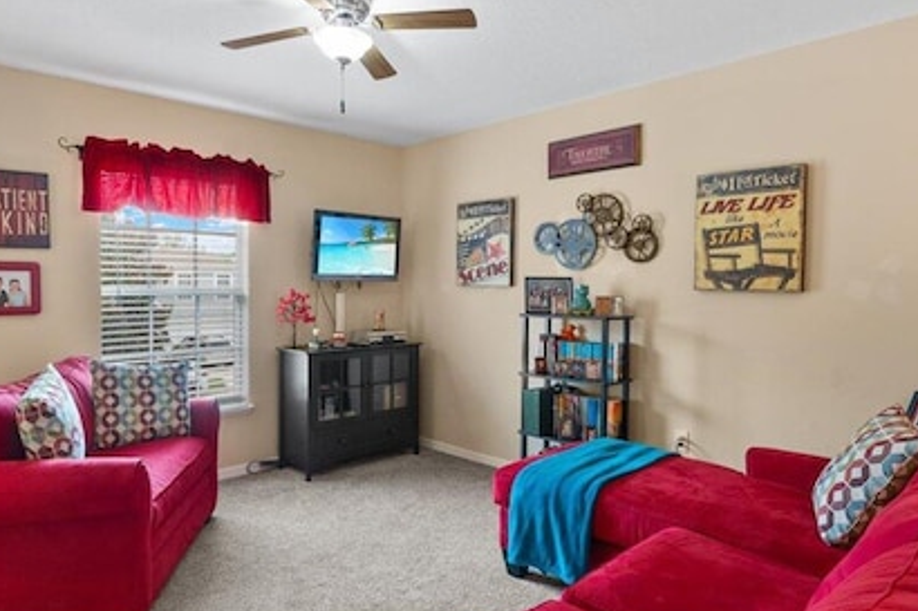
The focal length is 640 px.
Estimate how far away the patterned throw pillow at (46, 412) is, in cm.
251.2
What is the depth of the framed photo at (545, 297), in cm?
433.6
